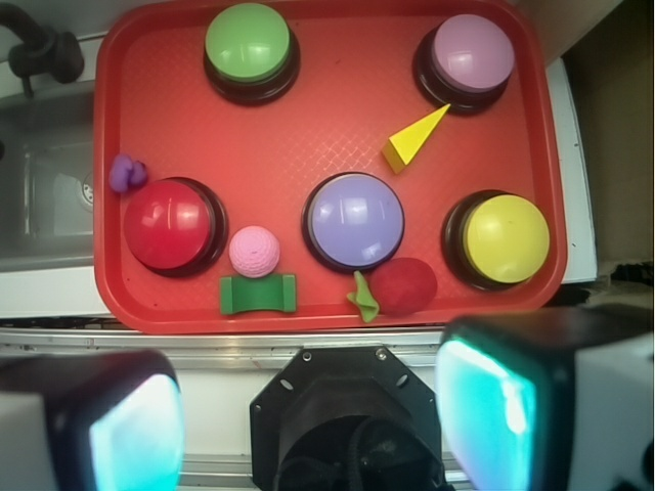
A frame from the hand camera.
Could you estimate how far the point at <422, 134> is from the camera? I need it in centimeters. 27.1 cm
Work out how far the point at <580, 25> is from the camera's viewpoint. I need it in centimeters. 25.0 cm
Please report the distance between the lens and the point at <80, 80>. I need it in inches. 12.0 in
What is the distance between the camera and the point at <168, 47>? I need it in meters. 0.308 m
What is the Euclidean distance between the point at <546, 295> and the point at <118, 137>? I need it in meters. 0.407 m
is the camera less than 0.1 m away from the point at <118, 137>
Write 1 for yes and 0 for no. 0
